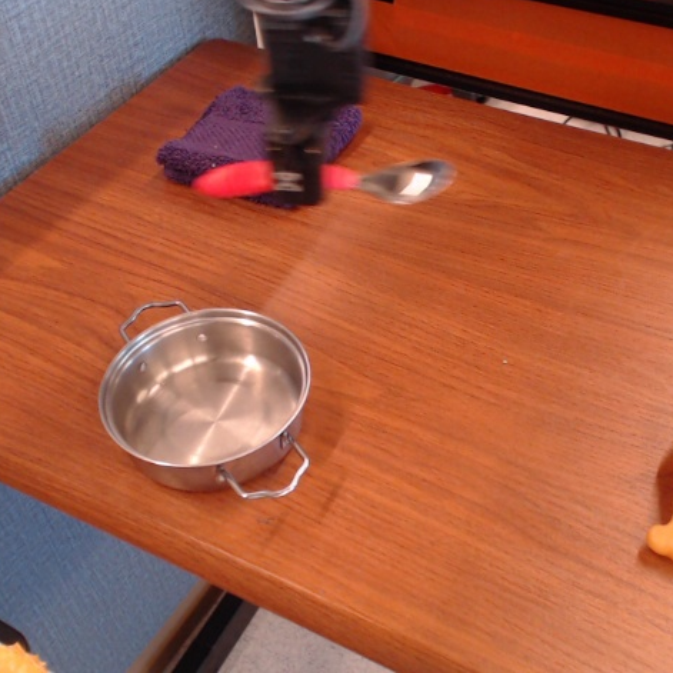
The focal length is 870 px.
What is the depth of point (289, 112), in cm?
40.2
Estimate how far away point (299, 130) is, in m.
0.391
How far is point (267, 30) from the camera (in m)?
0.388
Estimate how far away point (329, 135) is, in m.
0.460
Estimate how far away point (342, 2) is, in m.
0.385
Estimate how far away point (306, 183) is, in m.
0.444
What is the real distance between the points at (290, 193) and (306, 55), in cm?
7.7
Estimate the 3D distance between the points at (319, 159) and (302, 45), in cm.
5.5
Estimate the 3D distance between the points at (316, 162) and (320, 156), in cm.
0.4
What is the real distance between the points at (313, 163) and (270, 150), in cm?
2.1
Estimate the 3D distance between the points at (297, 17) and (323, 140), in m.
0.060
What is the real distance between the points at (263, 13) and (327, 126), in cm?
8.6
